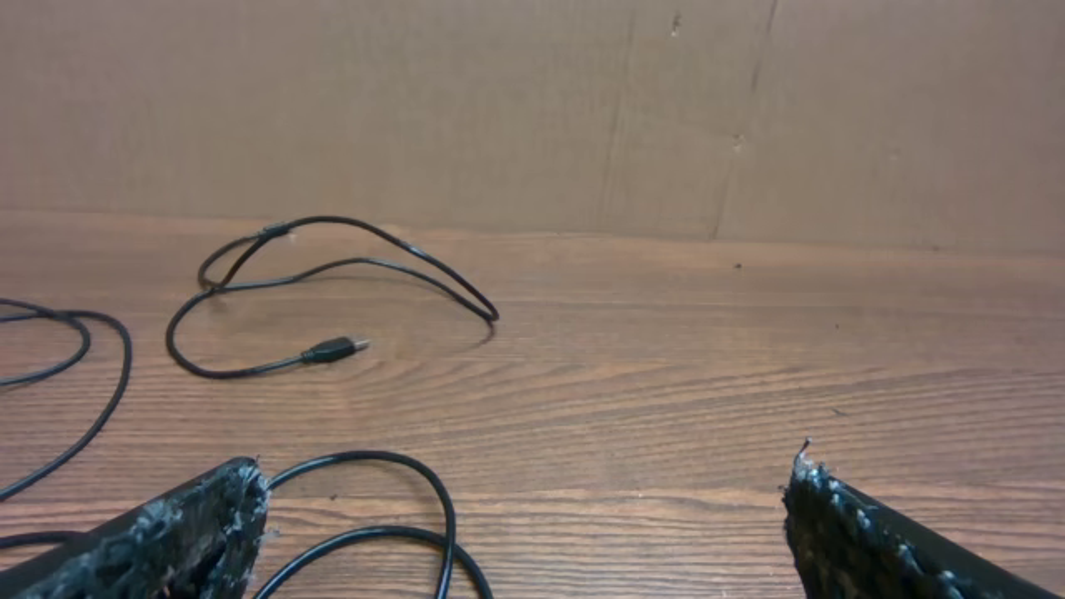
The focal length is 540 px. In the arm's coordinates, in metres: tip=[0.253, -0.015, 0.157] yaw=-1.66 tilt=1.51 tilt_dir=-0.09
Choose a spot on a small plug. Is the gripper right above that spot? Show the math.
Small plug: at (338, 348)
Going straight down, the gripper lands: below the picture
Gap right in the picture ≈ -0.126 m
Gap up in the picture ≈ 0.256 m
Picture right, in the arm's axes = (cos(yaw), sin(yaw)) = (cos(-1.66), sin(-1.66)) = (-0.089, -0.996)
Picture up, in the arm's axes = (-sin(yaw), cos(yaw)) = (0.996, -0.089)
Move = gap right × picture right + gap up × picture up = -0.126 × (-0.089, -0.996) + 0.256 × (0.996, -0.089) = (0.266, 0.103) m
Goal = tip + move = (0.253, -0.015) + (0.266, 0.103) = (0.519, 0.088) m
Length of the move = √(0.266² + 0.103²) = 0.285 m
Lined up (within 0.02 m)? 0.285 ≥ 0.02, so no
